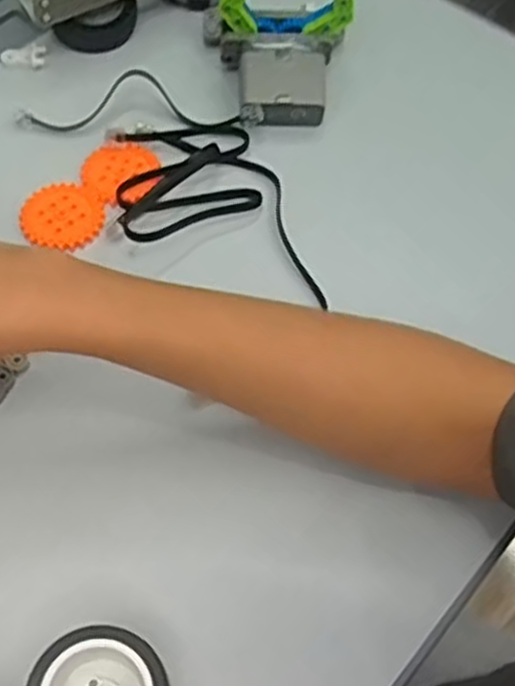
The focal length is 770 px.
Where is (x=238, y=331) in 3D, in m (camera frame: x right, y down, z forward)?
(-0.010, -0.004, 0.333)

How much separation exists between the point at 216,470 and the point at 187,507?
0.024 meters

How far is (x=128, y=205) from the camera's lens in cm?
47.2

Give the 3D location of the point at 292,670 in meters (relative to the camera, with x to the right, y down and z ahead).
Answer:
(0.015, 0.151, 0.346)

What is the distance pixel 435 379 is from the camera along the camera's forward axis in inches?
13.27

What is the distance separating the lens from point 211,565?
1.193 feet

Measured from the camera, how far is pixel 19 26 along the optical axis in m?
0.567

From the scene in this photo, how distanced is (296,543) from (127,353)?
0.128 metres

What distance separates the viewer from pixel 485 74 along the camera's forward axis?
62.6cm

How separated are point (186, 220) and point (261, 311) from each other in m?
0.151

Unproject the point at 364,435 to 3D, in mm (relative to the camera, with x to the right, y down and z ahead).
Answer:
(47, 43, 349)

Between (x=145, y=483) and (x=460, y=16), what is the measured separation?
1.429ft

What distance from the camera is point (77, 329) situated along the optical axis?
12.44 inches

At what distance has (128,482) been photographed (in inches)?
15.15

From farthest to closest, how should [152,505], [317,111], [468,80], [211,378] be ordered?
[468,80]
[317,111]
[152,505]
[211,378]

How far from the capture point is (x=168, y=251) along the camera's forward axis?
0.463m

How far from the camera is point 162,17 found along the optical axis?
0.578 meters

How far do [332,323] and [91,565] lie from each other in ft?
0.537

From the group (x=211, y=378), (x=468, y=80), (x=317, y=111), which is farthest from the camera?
(x=468, y=80)

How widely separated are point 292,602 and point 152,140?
0.308 m

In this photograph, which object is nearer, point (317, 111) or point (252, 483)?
point (252, 483)
